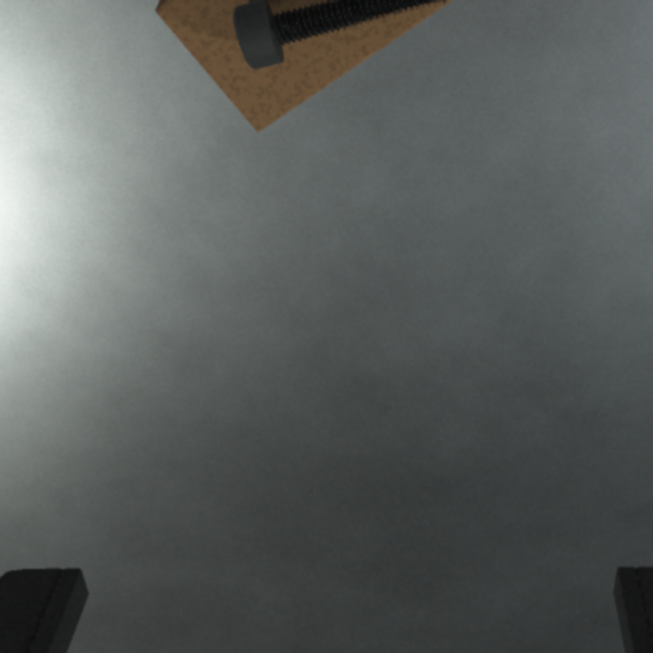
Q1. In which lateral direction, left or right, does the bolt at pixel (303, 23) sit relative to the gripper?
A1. Compared with the jaws, the bolt at pixel (303, 23) is off to the left.

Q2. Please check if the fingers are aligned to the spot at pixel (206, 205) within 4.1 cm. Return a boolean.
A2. False

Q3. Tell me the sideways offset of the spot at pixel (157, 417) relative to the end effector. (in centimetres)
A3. The lateral shift required before the jaws line up with the spot at pixel (157, 417) is 10.4 cm left.

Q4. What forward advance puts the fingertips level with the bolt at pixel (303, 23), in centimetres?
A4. The forward distance from the fingertips along the tool axis to the bolt at pixel (303, 23) is 15.4 cm.

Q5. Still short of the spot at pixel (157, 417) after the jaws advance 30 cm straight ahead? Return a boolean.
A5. False

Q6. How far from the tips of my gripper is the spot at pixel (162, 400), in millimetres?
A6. The Euclidean distance from the gripper fingertips to the spot at pixel (162, 400) is 289 mm.

